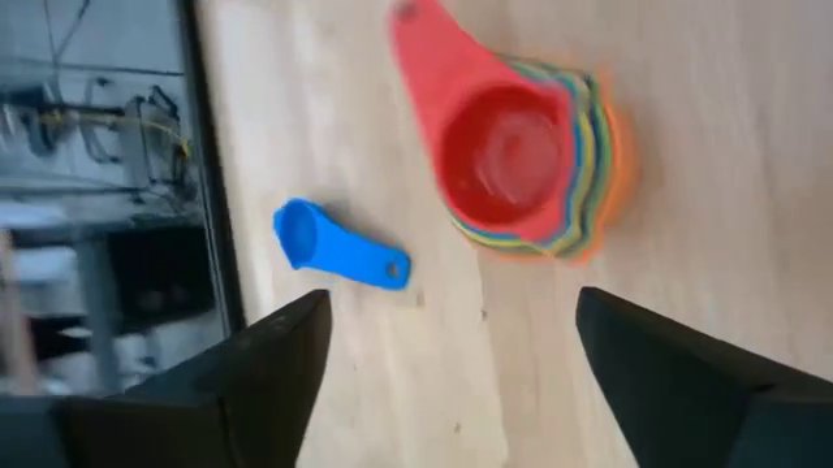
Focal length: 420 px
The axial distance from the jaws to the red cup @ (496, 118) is 86 mm.
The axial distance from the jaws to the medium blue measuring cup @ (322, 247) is 194 mm.
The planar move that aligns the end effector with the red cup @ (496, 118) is 22 mm to the right and 42 mm up.
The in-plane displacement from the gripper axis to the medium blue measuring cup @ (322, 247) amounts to 83 mm to the left and 58 mm down.
